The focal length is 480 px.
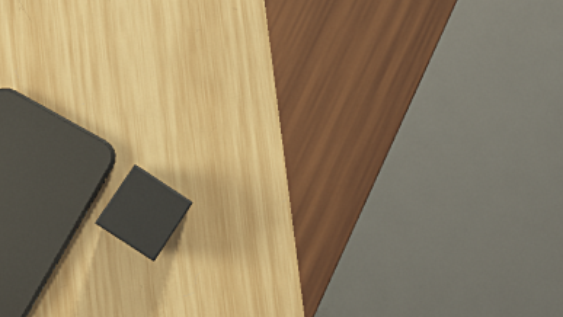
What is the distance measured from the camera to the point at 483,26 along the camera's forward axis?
1.08 metres

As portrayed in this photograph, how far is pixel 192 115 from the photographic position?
0.898ft

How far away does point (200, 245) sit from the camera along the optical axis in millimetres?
270

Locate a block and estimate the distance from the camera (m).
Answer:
(144, 213), 0.231 m

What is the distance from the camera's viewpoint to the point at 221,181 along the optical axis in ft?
0.90

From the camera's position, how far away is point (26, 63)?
0.837 ft

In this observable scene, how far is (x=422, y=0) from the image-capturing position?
0.31 meters
